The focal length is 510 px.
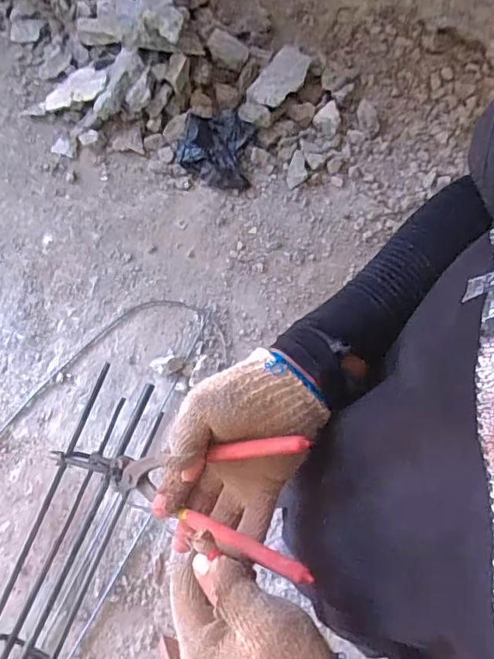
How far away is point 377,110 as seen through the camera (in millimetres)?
1921

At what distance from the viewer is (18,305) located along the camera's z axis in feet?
5.20

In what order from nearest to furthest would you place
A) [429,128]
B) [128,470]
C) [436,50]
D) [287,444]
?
1. [287,444]
2. [128,470]
3. [429,128]
4. [436,50]

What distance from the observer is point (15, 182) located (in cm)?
172.8

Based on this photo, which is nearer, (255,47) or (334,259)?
(334,259)

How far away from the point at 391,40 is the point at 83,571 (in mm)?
2148

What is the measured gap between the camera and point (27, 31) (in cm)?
188.6

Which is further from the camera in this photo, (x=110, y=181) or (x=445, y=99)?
(x=445, y=99)

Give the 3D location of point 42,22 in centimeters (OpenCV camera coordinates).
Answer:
(-73.1, -108.8, 188.5)

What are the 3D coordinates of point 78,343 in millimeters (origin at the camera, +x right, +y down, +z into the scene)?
(-517, 44, 1543)

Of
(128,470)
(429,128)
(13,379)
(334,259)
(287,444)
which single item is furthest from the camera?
(429,128)

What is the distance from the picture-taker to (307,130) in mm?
1815

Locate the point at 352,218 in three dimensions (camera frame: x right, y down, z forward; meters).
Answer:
(0.349, -0.364, 1.740)

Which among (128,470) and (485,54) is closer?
(128,470)

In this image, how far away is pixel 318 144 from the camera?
5.925 feet

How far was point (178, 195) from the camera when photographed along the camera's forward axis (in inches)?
68.36

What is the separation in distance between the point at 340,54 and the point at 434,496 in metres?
2.09

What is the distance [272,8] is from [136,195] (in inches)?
36.34

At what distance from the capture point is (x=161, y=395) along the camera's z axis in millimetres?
1511

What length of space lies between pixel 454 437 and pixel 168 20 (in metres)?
1.75

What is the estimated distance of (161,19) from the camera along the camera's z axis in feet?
5.39

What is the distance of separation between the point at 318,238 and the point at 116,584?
1.22 meters

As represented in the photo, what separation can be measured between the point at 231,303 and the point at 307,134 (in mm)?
667
